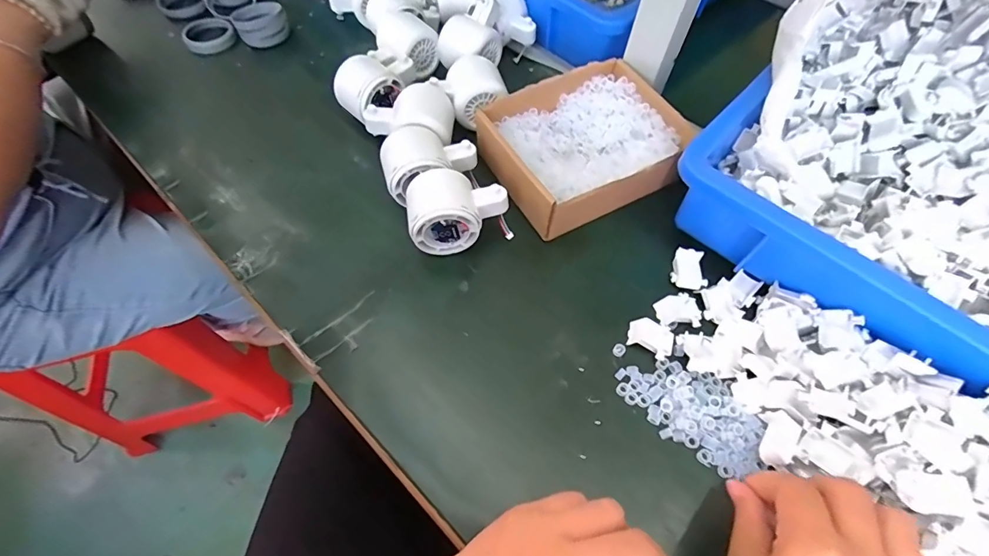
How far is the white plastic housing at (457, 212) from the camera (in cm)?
37.8
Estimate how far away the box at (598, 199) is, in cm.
42.0
